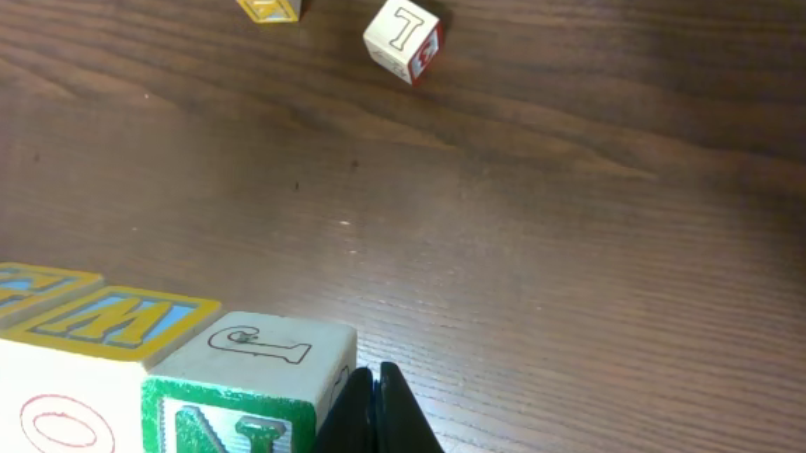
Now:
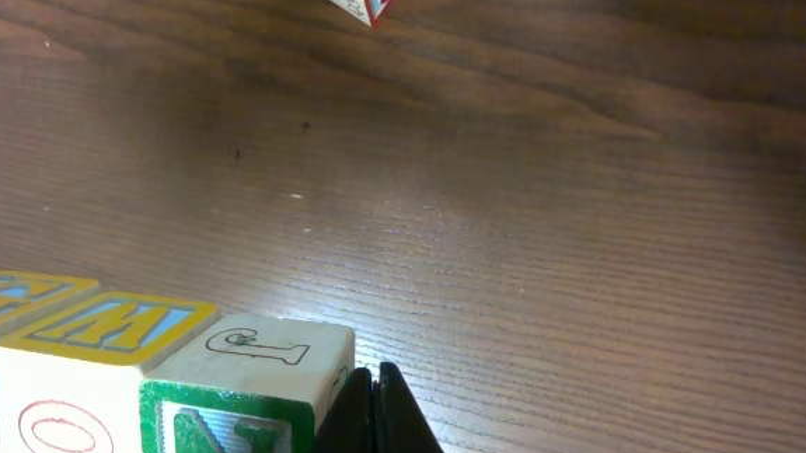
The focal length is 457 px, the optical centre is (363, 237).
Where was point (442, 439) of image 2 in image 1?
[466, 440]
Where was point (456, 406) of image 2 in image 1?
[480, 410]
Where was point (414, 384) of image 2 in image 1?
[442, 390]
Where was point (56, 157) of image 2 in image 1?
[146, 187]
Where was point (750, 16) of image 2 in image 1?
[733, 80]
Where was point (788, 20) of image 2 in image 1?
[766, 84]
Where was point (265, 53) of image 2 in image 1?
[324, 105]
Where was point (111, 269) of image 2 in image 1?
[184, 282]
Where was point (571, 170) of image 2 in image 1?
[582, 205]
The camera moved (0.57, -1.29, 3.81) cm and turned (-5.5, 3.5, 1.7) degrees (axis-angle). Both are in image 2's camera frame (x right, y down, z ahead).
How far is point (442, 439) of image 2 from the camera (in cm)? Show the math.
In image 1: (466, 440)
Lens distortion: small
Corrected for the turn = (466, 440) rotated by (5.5, -3.5, -1.7) degrees = (439, 385)
Disparity in y = 385 − 439 = -54 px
Pixels from centre = 385 − 237 = 148 px
Depth = (focal length × move down − pixels from centre × move ahead) ÷ disparity = (457 × (-1.29) − 148 × 3.81) ÷ (-54) = (-589.53 − 563.88) ÷ (-54) = -1153.41 ÷ (-54) = 21.4 cm
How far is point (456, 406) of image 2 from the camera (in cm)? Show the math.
In image 1: (480, 410)
Lens distortion: small
Corrected for the turn = (480, 410) rotated by (5.5, -3.5, -1.7) degrees = (452, 357)
Disparity in y = 357 − 406 = -49 px
Pixels from centre = 357 − 237 = 120 px
Depth = (focal length × move down − pixels from centre × move ahead) ÷ disparity = (457 × (-1.29) − 120 × 3.81) ÷ (-49) = (-589.53 − 457.2) ÷ (-49) = -1046.73 ÷ (-49) = 21.4 cm
